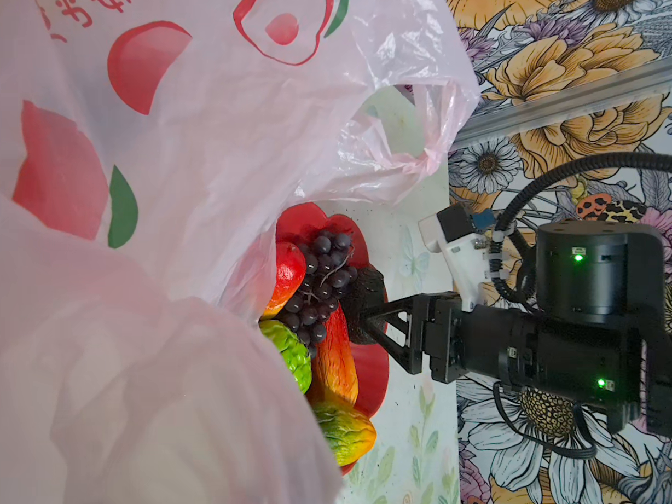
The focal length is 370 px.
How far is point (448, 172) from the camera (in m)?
0.791
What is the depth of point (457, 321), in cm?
32.2
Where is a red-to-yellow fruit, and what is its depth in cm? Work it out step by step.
Pixel: (289, 256)
Opposite edges: (280, 310), (293, 244)
Apparent size = sqrt((293 - 280)^2 + (310 - 244)^2) = 67 px
True size: about 5.7 cm
Depth = focal length * true size / apparent size = 370 * 5.7 / 67 = 31.5 cm
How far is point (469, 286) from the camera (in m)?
0.334
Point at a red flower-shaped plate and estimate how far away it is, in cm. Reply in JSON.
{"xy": [303, 220], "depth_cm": 38.2}
